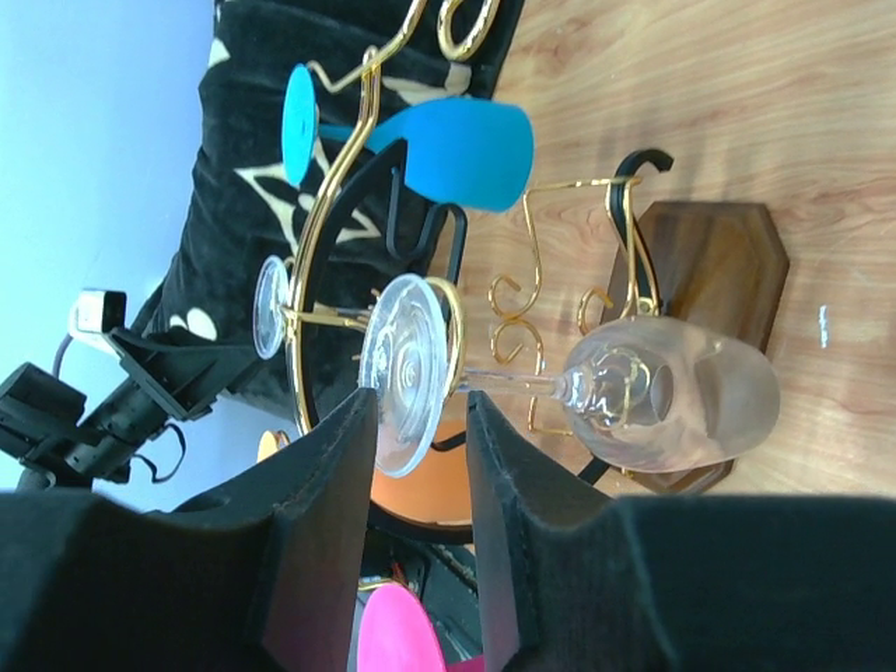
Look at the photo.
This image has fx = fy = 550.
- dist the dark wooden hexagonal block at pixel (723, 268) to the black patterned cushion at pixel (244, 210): 51.2 cm
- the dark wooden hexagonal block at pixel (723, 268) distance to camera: 37.2 cm
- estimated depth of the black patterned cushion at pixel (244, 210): 63.8 cm
